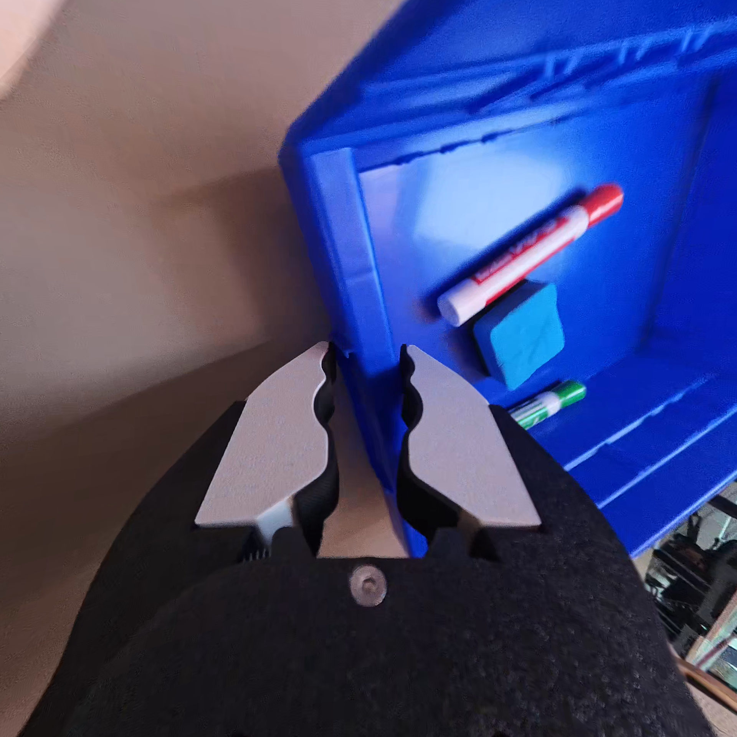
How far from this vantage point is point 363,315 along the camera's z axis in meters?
0.106

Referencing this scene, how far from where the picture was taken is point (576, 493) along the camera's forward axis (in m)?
0.068

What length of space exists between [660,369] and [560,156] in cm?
18.2

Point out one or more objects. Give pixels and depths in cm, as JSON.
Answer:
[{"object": "green-capped marker", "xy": [550, 402], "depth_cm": 21.9}, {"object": "blue storage bin", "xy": [658, 446], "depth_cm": 19.6}, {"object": "blue eraser block", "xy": [522, 335], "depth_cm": 17.9}, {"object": "red-capped marker", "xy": [530, 255], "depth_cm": 16.4}]

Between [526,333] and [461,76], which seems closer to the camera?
[461,76]

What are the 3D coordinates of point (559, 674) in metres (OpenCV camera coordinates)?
(0.025, 0.040, 0.041)

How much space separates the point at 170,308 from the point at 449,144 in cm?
13.8

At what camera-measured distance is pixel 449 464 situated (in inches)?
2.94

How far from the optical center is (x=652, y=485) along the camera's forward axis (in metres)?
0.184

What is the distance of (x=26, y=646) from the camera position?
160 mm

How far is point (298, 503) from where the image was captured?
2.64 inches

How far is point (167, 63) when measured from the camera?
0.099 m

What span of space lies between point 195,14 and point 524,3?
0.343 feet

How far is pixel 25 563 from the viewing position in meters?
0.143

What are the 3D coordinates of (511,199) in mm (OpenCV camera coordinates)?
(75, -89, 162)

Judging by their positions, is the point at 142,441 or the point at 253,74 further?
the point at 142,441

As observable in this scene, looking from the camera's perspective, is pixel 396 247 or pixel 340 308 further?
pixel 396 247

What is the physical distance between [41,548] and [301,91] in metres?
0.227
